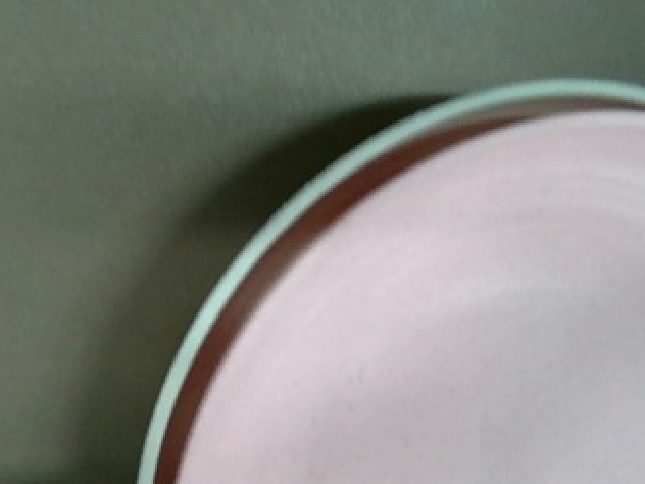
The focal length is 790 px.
- the pink plate seen at x=546, y=442 depth from viewpoint: 203 mm
- the point at x=286, y=111 distance from viewpoint: 187 mm
- 3D dist the point at x=417, y=354 to the pink plate seen at x=546, y=442: 46 mm
